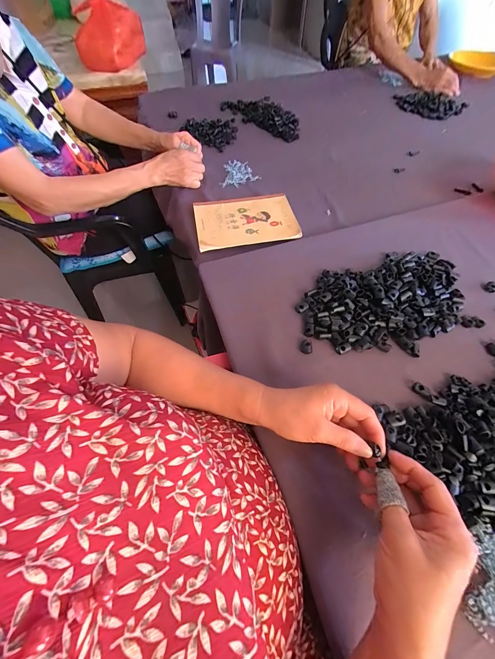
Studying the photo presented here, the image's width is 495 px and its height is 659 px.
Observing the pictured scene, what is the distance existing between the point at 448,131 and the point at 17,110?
1152 millimetres

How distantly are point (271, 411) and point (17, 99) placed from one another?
76.4 centimetres

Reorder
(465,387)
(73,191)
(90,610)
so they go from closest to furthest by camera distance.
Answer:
1. (90,610)
2. (465,387)
3. (73,191)

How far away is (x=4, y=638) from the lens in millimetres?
108

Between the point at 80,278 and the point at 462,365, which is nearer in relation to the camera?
the point at 462,365

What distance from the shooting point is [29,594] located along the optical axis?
0.390 feet

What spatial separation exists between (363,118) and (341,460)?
1038 mm

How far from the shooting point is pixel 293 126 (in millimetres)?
776

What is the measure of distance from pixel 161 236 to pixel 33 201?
31.9 cm

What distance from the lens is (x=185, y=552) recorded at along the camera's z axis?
0.163 meters

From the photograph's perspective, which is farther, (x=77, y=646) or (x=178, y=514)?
(x=178, y=514)

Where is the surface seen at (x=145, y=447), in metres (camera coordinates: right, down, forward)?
(-0.070, 0.081, 0.178)

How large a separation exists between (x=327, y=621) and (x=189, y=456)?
23.5 centimetres

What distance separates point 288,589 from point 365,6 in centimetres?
189.0

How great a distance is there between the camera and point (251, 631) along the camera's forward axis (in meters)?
0.153

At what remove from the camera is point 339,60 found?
1.188 metres

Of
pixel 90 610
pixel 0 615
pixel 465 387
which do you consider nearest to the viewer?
pixel 0 615

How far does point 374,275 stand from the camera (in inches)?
17.45

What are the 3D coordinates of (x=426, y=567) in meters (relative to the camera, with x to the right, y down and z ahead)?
(0.135, 0.179, 0.192)

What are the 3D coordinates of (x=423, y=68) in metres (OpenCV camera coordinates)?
(0.732, -1.085, 1.062)

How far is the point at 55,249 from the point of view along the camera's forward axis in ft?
2.290

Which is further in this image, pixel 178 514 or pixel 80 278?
pixel 80 278

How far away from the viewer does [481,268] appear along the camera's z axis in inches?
18.68
